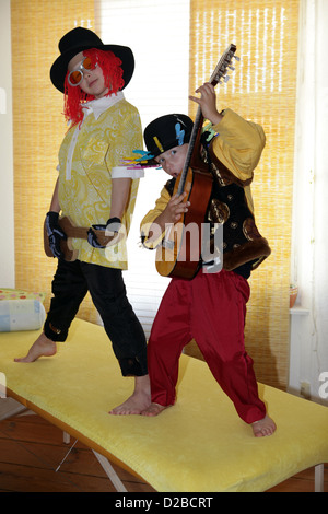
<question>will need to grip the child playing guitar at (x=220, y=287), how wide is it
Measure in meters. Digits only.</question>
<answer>0.39</answer>
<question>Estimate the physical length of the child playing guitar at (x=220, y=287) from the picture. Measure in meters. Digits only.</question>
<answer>1.10</answer>
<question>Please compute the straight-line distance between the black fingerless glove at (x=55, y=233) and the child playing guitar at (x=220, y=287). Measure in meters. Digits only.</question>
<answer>0.64</answer>
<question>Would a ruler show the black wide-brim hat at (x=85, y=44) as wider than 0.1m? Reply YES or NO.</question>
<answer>YES</answer>
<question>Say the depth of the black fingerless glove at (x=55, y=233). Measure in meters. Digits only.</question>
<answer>2.89</answer>
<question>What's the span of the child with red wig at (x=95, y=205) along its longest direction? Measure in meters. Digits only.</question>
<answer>1.27</answer>
